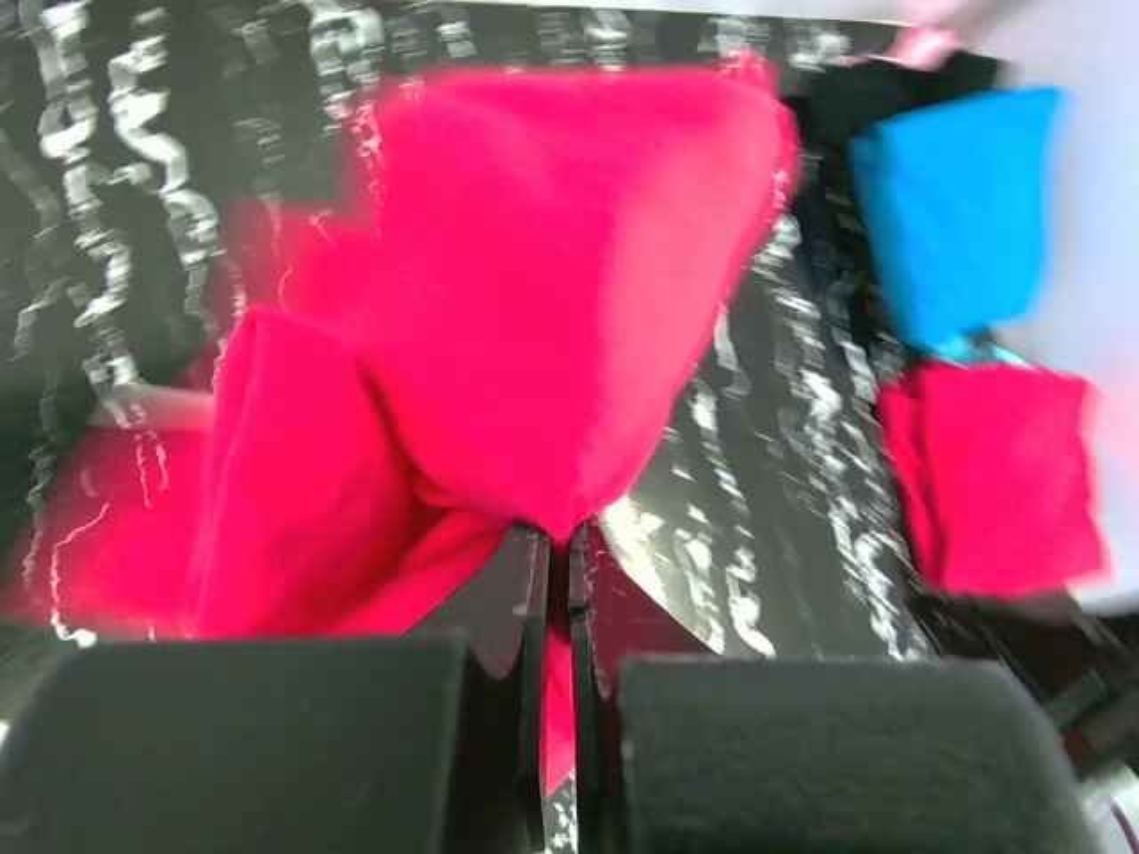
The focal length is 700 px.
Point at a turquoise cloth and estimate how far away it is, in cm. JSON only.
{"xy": [951, 177], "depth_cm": 59.2}
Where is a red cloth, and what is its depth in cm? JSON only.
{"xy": [983, 440], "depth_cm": 61.1}
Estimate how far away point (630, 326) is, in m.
0.133
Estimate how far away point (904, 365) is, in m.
0.641
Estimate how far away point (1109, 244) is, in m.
0.654
